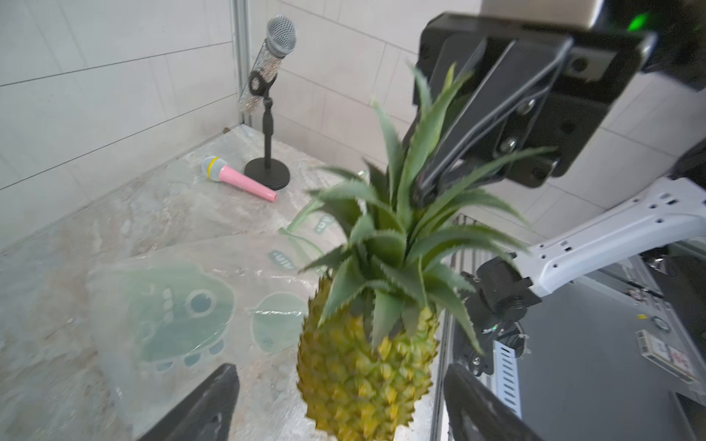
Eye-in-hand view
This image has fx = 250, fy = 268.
What's the camera's distance to the zip-top bag at x=160, y=302? (Unit: millimetres) Leave out the unit.
387
Give me the range from the camera to the surface at x=282, y=35. (Unit: millimetres) Leave out the unit.
401
What's the z-distance of the surface at x=148, y=71 from the camera? (Unit: millimetres) Leave out the unit.
486
Give me the depth of the surface at x=622, y=408. (Unit: millimetres) Leave out the unit.
449
What's the distance from my viewpoint to the surface at x=261, y=180? (Unit: millimetres) Leave out the unit.
594
